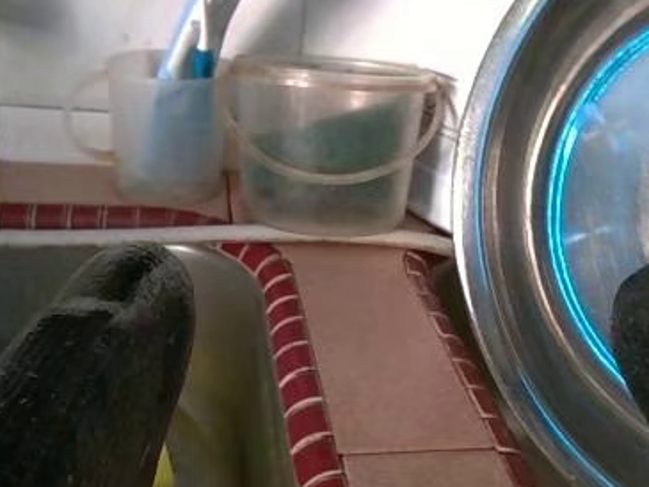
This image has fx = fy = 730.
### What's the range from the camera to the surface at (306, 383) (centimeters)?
30.0 cm

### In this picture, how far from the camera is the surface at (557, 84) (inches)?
6.4 in

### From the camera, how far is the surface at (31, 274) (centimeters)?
40.2 cm

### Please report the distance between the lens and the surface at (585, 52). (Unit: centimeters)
16.0 cm

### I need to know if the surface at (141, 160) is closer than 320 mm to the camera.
no

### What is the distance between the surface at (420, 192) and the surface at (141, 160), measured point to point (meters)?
0.166 m

